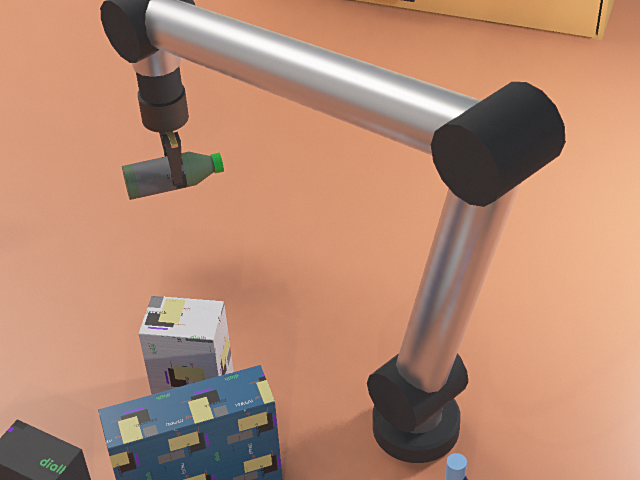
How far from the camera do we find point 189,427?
1304mm

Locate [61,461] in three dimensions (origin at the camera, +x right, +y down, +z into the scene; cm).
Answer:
(-31.6, 27.1, 139.1)

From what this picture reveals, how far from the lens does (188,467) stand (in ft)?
4.437

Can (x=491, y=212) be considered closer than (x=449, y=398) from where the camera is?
Yes

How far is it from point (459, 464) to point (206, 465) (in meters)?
0.327

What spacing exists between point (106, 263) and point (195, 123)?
1.199ft

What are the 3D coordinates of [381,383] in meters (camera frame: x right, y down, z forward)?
(0.076, 0.178, 1.411)

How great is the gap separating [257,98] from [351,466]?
0.818 m

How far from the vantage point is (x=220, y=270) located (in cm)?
173.7

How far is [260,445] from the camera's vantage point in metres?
1.370

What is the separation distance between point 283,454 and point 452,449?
22.0 cm

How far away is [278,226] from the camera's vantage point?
71.04 inches

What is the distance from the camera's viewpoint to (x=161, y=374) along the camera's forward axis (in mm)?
1488

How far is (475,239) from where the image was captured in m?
1.154

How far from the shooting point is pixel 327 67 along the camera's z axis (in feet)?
3.995

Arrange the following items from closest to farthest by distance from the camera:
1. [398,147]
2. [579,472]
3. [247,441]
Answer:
[247,441]
[579,472]
[398,147]

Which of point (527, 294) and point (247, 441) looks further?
point (527, 294)
